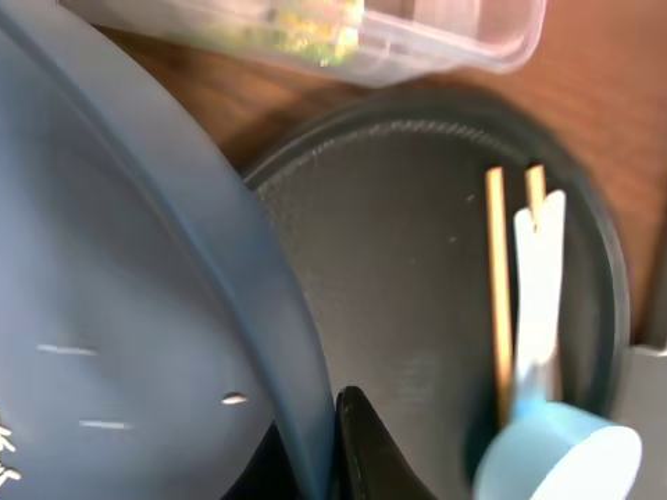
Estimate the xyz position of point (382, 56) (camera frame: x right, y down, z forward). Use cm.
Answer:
(2.2, -8.9, 20.7)

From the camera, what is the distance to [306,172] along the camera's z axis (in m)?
0.253

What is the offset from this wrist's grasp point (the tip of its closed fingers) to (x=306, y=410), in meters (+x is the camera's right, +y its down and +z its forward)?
(-0.002, -0.008, -0.023)

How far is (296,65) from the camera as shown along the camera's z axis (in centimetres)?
23.8

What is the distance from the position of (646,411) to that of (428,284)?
9.10 inches

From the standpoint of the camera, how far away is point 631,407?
0.375 m

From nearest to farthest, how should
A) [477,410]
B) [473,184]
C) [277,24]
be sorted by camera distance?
[277,24]
[473,184]
[477,410]

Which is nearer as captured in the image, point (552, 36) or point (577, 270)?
point (552, 36)

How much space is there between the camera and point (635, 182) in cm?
36.5

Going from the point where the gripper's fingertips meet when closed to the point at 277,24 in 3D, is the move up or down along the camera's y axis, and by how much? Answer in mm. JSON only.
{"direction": "up", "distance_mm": 142}

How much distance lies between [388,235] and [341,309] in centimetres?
5.4

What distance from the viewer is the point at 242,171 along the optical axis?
0.234 metres

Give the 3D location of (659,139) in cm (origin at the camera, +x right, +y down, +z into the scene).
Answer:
(26.6, -9.0, 36.9)

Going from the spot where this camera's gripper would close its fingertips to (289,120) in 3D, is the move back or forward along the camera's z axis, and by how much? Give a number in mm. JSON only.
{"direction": "forward", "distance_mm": 153}

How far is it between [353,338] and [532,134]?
17.9 cm

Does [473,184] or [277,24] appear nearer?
[277,24]

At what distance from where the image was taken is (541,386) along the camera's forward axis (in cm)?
33.5

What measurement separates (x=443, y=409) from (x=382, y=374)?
0.059 m

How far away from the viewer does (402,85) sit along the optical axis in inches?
10.68

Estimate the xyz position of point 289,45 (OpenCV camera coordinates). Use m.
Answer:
(-0.021, -0.099, 0.217)

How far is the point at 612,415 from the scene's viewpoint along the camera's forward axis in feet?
1.224

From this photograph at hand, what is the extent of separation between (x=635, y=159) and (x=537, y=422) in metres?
0.224

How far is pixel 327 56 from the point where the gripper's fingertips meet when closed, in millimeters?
180

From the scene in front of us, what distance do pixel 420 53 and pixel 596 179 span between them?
0.236m

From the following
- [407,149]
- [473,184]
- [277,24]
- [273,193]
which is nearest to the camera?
[277,24]

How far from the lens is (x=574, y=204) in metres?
0.327
